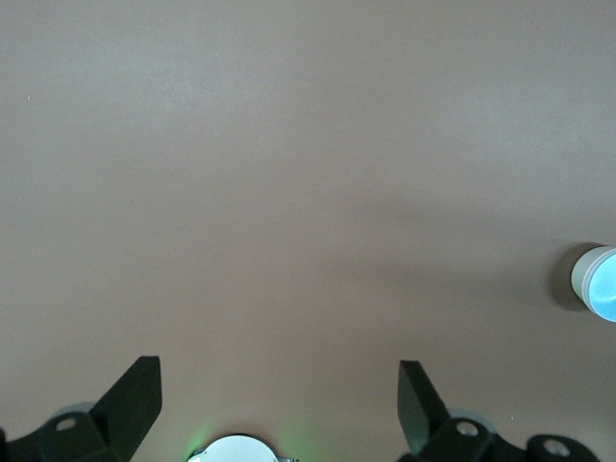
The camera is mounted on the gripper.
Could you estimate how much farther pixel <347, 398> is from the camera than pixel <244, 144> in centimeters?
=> 10.4 centimetres
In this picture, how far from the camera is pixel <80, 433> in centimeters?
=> 10.5 centimetres
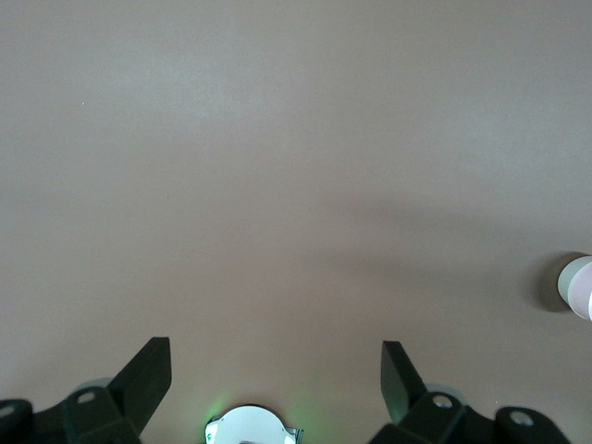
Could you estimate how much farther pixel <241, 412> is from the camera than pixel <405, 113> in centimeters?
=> 12.1 centimetres
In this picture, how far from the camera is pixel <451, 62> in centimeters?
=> 58.1 centimetres
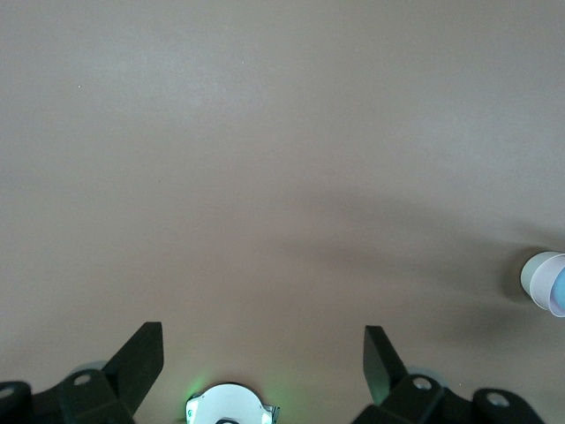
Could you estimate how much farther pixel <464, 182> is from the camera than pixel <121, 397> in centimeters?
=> 52.4 centimetres
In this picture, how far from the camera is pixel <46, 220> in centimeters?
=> 64.3 centimetres
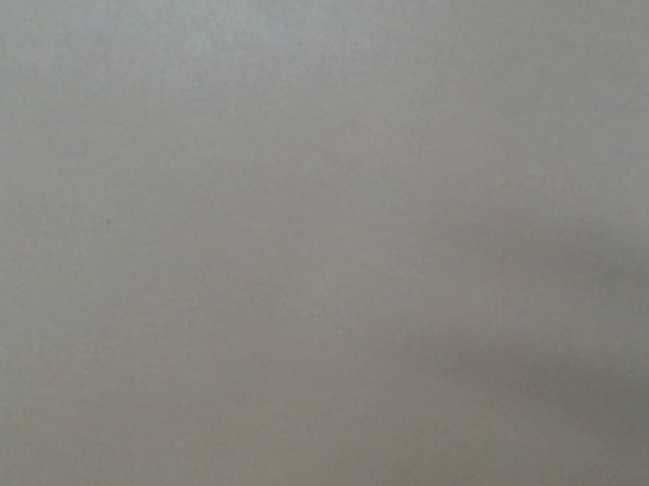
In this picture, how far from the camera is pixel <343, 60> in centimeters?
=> 60.8 centimetres
